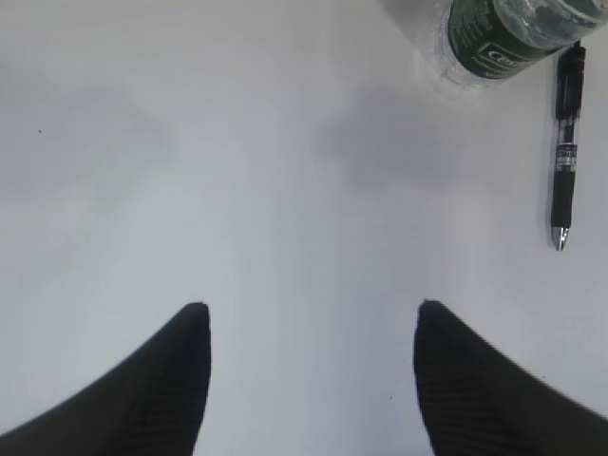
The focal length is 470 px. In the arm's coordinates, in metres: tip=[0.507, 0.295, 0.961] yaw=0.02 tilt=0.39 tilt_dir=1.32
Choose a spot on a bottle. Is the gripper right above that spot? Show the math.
Bottle: pixel (490, 38)
Spot straight below the gripper: (277, 263)
Error right in the picture: about 0.111 m
Error up in the picture: about 0.128 m
Picture right, in the arm's axes = (cos(yaw), sin(yaw)) = (cos(0.02), sin(0.02)) = (1.000, 0.020)
Picture up, in the arm's axes = (-sin(yaw), cos(yaw)) = (-0.020, 1.000)
Move = error right * picture right + error up * picture up = 0.111 * (1.000, 0.020) + 0.128 * (-0.020, 1.000) = (0.108, 0.130) m
Goal = tip + move = (0.507, 0.295) + (0.108, 0.130) = (0.615, 0.425) m
Distance to move = sqrt(0.108^2 + 0.130^2) = 0.169 m
Lined up (within 0.02 m)? 0.169 >= 0.02, so no
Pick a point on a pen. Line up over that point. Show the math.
Pen: pixel (571, 66)
Spot straight below the gripper: (277, 263)
Error right in the picture: about 0.198 m
Error up in the picture: about 0.133 m
Picture right, in the arm's axes = (cos(yaw), sin(yaw)) = (cos(0.02), sin(0.02)) = (1.000, 0.020)
Picture up, in the arm's axes = (-sin(yaw), cos(yaw)) = (-0.020, 1.000)
Move = error right * picture right + error up * picture up = 0.198 * (1.000, 0.020) + 0.133 * (-0.020, 1.000) = (0.195, 0.137) m
Goal = tip + move = (0.507, 0.295) + (0.195, 0.137) = (0.702, 0.432) m
Distance to move = sqrt(0.195^2 + 0.137^2) = 0.238 m
Already lined up (within 0.02 m)? 0.238 >= 0.02, so no
